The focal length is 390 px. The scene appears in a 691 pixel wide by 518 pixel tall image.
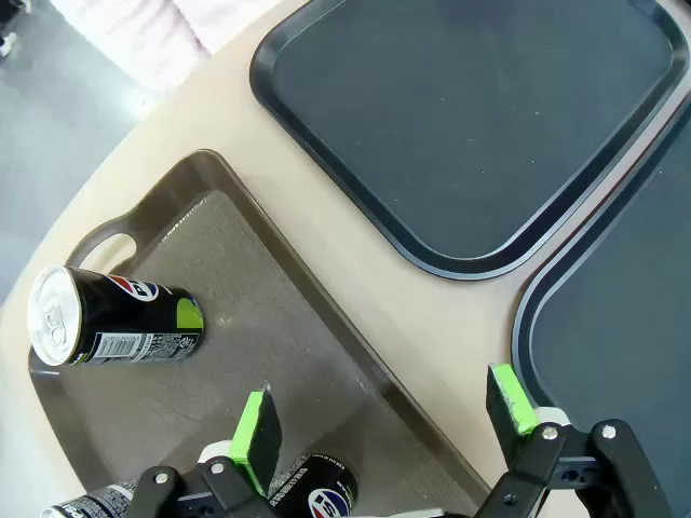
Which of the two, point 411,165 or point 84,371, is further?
point 84,371

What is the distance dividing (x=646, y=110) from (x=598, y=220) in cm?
11.2

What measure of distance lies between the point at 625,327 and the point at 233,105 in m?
0.334

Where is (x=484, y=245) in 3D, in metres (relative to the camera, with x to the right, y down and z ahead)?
(0.083, -0.021, 0.238)

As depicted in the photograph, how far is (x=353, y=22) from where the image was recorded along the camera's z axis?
273mm

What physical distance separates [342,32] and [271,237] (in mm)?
178

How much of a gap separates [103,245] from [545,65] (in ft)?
1.284

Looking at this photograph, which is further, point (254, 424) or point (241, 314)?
point (241, 314)

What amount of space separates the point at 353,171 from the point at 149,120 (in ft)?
0.664

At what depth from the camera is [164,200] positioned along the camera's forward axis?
270 mm

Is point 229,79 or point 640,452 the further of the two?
point 229,79

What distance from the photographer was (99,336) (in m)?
0.164

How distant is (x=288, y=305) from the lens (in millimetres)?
256

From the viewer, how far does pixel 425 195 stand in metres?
0.248

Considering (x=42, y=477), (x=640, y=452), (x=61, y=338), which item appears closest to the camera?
(x=640, y=452)

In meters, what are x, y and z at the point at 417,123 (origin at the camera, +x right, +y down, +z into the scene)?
(0.045, -0.108, 0.254)

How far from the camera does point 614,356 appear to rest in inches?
8.44

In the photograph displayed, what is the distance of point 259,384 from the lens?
9.98 inches

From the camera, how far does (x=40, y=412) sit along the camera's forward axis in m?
0.297

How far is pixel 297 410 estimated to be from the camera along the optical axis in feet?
0.810

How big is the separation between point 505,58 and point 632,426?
11.11 inches

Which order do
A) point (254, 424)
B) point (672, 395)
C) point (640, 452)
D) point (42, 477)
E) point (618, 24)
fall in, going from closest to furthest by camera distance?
point (640, 452) < point (254, 424) < point (672, 395) < point (618, 24) < point (42, 477)

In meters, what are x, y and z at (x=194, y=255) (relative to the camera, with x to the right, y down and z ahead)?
(-0.118, -0.018, 0.273)
